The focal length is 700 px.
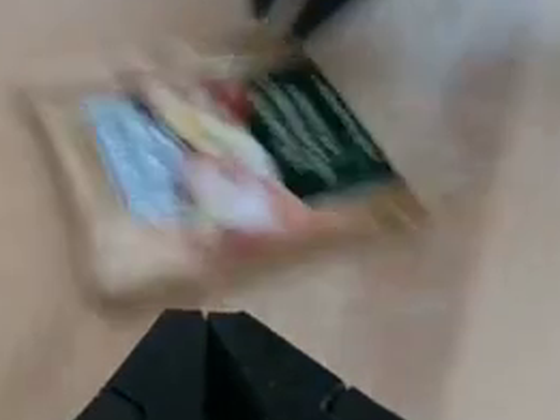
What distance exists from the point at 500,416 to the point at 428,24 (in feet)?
0.374

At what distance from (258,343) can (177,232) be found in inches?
2.24

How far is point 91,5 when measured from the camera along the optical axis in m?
0.181

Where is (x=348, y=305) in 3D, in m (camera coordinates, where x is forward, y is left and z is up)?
(0.146, -0.013, -0.019)

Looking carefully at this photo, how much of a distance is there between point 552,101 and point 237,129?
89 millimetres

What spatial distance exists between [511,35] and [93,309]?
0.486 ft

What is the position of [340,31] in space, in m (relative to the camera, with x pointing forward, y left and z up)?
(0.199, -0.015, 0.049)

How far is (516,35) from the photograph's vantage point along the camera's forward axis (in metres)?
0.216

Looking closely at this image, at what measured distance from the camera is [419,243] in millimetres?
161

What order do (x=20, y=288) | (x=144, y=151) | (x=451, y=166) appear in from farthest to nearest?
(x=451, y=166)
(x=144, y=151)
(x=20, y=288)

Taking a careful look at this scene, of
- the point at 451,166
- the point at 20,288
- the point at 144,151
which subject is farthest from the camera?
the point at 451,166

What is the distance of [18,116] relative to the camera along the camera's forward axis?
15.3 cm

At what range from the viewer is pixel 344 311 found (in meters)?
0.145

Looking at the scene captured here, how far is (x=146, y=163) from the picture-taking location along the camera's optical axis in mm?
152

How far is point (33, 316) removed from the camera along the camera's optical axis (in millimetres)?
126

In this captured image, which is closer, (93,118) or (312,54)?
(93,118)

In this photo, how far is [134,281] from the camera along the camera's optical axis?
0.446ft

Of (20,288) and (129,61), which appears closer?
(20,288)

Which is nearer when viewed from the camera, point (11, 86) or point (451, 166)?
point (11, 86)

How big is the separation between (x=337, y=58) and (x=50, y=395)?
117 mm

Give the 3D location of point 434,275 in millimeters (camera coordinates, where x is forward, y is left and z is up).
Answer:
(157, -31, -14)

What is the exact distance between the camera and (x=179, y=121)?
0.162m
